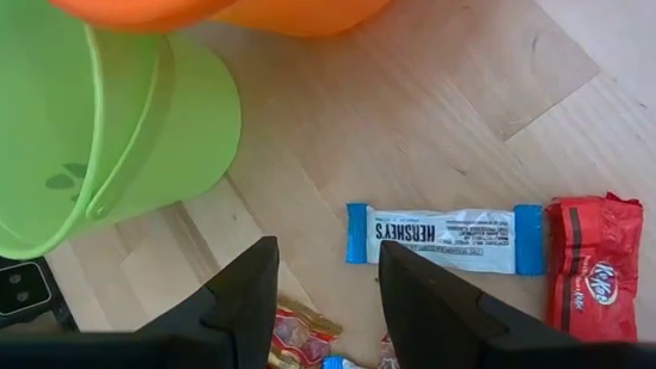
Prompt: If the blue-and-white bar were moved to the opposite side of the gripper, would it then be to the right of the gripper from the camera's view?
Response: No

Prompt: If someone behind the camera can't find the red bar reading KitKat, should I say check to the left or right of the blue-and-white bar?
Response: Right

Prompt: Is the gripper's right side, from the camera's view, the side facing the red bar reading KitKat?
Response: Yes

